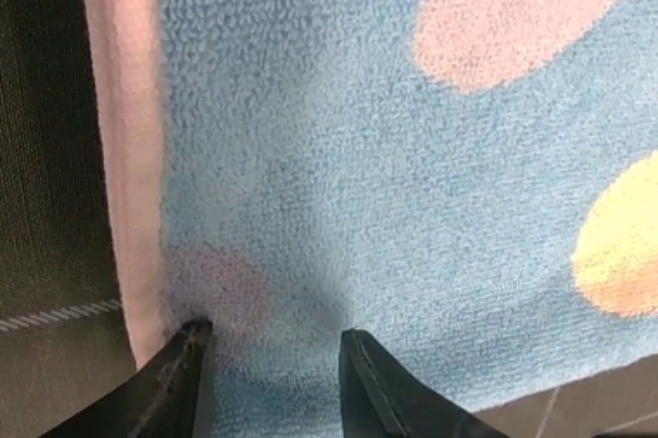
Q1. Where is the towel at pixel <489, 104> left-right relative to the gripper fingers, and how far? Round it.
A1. 0.04 meters to the right.

